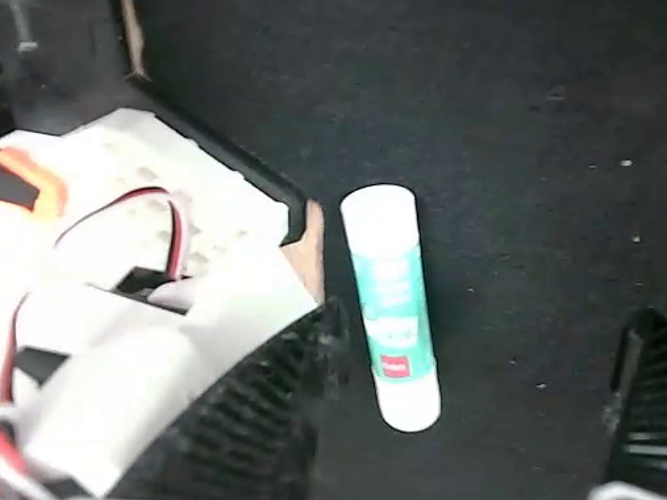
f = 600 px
The width of the glue stick is 20 millimetres.
The glue stick lies at roughly 176 millimetres from the camera.
